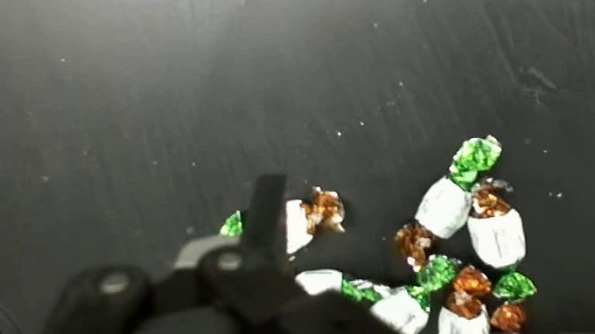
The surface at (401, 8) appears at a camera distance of 25.4 centimetres.
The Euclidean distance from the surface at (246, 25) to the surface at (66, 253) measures 13.7 centimetres.
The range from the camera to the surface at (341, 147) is 27.3 centimetres.
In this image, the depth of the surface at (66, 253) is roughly 30.9 centimetres.
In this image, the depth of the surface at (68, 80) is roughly 28.8 centimetres.
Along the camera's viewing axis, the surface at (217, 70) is 27.5 centimetres out.
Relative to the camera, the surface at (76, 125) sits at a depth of 29.3 centimetres.
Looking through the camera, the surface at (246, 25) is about 26.8 centimetres away.
